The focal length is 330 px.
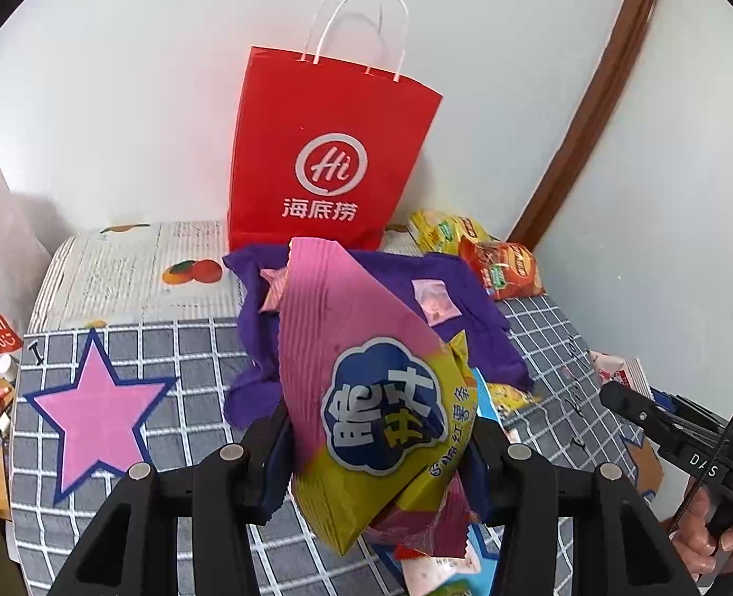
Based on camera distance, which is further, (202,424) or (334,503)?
(202,424)

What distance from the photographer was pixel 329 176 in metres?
0.369

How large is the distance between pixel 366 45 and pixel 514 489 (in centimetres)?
49.8

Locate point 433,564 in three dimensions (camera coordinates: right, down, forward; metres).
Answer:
(0.056, 0.228, 0.205)

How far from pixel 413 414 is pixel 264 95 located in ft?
1.048

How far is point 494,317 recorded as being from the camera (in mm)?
447

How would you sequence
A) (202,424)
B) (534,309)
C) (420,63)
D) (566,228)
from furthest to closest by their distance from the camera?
(566,228), (534,309), (420,63), (202,424)

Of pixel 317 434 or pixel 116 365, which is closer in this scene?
pixel 317 434

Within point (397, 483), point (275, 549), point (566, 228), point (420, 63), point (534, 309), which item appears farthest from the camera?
point (566, 228)

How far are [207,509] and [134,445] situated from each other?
0.259 meters

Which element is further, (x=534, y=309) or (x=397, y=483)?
(x=534, y=309)

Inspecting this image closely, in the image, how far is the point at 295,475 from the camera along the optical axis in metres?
0.088

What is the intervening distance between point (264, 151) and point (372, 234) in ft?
0.672

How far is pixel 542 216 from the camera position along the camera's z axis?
0.725 metres

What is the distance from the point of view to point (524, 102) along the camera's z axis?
505mm

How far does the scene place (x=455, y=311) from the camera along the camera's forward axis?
0.450 m

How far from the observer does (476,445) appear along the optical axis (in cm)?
8.0

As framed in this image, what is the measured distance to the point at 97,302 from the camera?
299 mm

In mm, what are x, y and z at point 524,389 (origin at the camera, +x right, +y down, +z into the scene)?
(224, 129, 410)

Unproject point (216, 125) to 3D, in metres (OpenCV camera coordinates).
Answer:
(-0.207, -0.238, 0.368)

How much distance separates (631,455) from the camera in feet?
1.190

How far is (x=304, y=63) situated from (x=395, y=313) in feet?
0.968

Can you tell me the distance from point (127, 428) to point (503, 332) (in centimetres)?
47.2
